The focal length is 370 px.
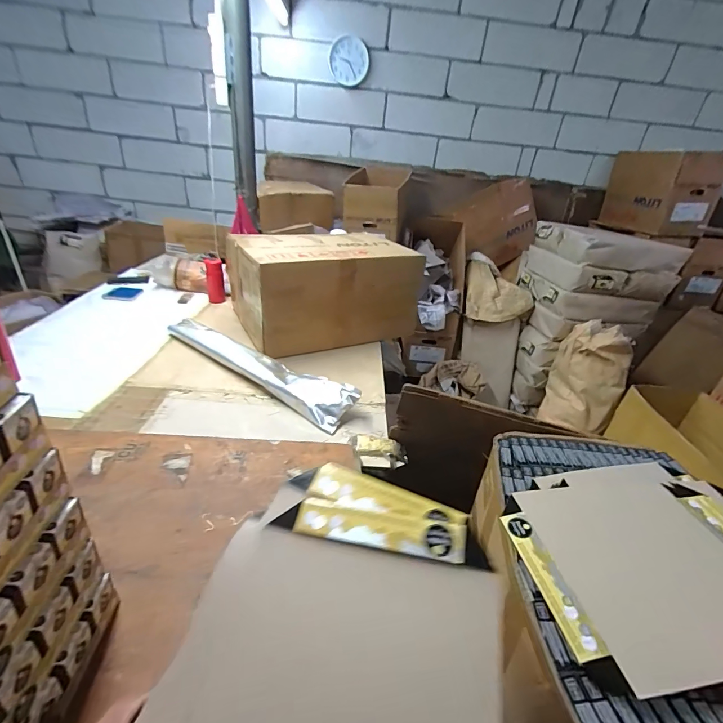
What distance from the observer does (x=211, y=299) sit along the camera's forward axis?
173.9 centimetres

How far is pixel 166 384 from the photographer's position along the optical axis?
110.2 cm

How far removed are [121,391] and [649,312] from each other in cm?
257.7

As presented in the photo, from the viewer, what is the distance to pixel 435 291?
2372 mm

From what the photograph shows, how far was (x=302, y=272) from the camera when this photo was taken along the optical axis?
1.169m

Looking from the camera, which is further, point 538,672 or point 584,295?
point 584,295

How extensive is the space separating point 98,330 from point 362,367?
973 mm

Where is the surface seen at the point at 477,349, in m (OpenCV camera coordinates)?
(0.769, -0.080, 2.485)

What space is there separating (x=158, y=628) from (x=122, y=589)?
0.316 feet

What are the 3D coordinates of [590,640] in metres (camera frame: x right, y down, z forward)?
(0.243, 0.295, 0.396)

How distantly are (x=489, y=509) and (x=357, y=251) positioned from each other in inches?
38.97

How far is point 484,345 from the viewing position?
245.9 centimetres

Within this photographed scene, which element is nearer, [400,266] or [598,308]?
[400,266]

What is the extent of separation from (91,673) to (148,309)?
4.678 feet

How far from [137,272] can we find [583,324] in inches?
89.65

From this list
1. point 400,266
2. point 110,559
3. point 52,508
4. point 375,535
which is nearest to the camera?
point 375,535

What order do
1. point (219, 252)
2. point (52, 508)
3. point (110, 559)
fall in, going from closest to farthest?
point (52, 508), point (110, 559), point (219, 252)

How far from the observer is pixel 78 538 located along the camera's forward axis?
459 millimetres

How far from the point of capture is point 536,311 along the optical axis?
7.572 ft

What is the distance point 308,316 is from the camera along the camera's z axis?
1.264 metres

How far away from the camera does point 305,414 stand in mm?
1002

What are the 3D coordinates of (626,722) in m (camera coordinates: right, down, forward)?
(0.252, 0.342, 0.354)

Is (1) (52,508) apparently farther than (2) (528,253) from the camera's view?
No
